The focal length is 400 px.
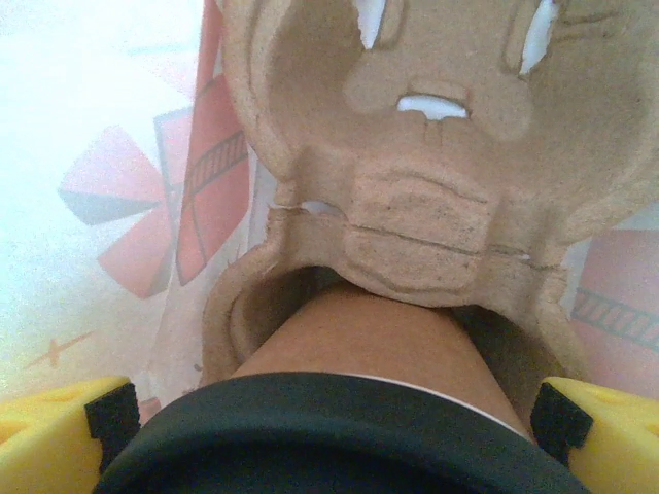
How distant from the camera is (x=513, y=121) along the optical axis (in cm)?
12.2

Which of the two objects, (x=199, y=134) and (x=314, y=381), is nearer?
(x=314, y=381)

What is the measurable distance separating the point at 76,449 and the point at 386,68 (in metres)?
0.12

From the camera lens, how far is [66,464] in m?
0.07

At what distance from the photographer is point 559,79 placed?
111 millimetres

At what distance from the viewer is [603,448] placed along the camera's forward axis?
2.78 inches

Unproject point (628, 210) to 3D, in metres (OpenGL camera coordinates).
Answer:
(0.066, 0.007, -0.089)

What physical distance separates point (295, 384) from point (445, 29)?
0.362 ft

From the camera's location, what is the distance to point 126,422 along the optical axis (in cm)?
9.0

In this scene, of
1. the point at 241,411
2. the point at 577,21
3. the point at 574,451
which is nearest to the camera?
the point at 241,411

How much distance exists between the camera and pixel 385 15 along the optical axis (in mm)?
120

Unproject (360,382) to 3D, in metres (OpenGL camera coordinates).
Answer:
(0.004, -0.021, -0.061)

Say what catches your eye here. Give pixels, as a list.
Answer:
- pulp carrier (432,154)
- takeout coffee (360,356)

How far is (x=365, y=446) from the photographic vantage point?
0.05m

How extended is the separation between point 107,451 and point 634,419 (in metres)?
0.10

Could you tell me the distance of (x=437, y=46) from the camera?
0.398 feet

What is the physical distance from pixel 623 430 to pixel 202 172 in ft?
0.46

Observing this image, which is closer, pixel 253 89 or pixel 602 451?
pixel 602 451
